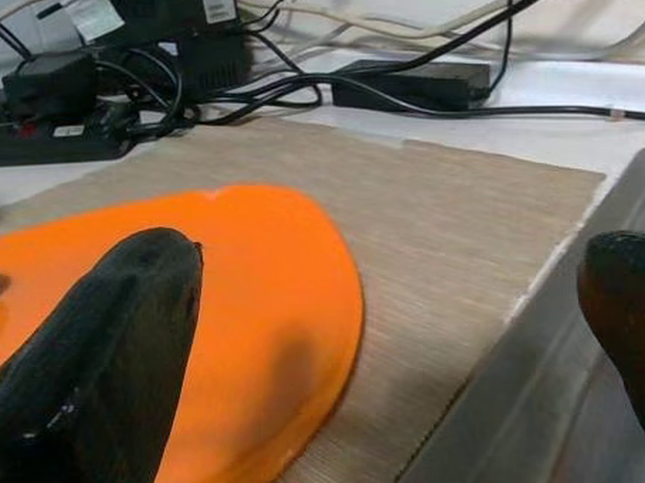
Of the spot at pixel 377,408 and the spot at pixel 508,278, which one is farther from the camera? The spot at pixel 508,278
How far away does the spot at pixel 254,461 sit from the point where this was shot? 6.8 inches
What is the distance between the camera and the spot at pixel 316,266? 10.2 inches
Camera distance of the spot at pixel 304,9? 21.8 inches
Is the spot at pixel 477,442 more than 3 inches from where the picture was taken? Return a boolean. True
From the camera, how far is the spot at pixel 530,131? 16.0 inches
